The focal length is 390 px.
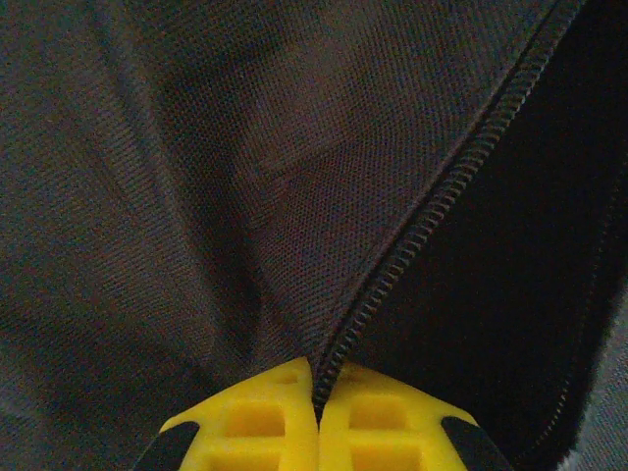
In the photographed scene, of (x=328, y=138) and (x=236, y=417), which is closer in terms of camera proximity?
(x=236, y=417)

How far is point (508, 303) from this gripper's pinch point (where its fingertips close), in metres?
0.067

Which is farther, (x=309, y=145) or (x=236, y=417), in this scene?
(x=309, y=145)

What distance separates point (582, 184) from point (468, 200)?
38 millimetres

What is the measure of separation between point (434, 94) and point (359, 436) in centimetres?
7.0

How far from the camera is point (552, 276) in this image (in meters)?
0.121

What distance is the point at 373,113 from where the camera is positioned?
0.301 feet

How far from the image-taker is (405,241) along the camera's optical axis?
7.6cm

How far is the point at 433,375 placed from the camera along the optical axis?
122 mm

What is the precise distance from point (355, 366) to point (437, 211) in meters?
0.038

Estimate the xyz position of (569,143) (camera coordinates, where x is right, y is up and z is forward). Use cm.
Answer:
(7.8, 2.7, 11.6)

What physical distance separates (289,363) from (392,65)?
7.2 centimetres

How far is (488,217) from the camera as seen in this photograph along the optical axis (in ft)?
0.383

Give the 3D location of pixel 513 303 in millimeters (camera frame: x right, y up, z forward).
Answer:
(63, -22, 122)

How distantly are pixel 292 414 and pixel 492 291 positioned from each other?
3.23 inches

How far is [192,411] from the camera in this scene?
6.7cm

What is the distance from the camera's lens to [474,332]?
0.122 metres

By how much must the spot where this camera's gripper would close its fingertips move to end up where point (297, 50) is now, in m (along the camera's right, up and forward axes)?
(-0.006, 0.081, 0.004)

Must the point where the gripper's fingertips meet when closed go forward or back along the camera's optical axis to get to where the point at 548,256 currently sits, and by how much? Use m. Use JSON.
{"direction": "forward", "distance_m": 0.027}

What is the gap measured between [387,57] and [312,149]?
0.028 m

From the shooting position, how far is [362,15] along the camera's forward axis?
0.090m

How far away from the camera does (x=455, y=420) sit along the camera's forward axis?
0.207ft

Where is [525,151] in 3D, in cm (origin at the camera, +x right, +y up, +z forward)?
(6.3, 2.5, 11.5)
